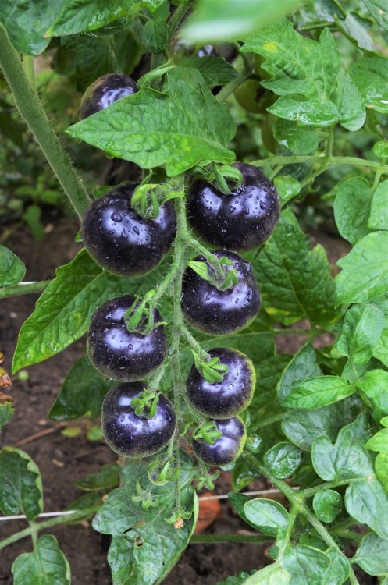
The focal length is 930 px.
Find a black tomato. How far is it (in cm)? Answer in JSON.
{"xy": [126, 233], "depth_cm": 43.3}
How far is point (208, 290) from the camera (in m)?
0.441
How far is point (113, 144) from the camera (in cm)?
42.0
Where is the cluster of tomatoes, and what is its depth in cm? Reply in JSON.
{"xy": [199, 302], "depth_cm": 44.1}
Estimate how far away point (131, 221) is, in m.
0.434
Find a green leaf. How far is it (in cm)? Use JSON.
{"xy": [163, 126], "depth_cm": 43.9}
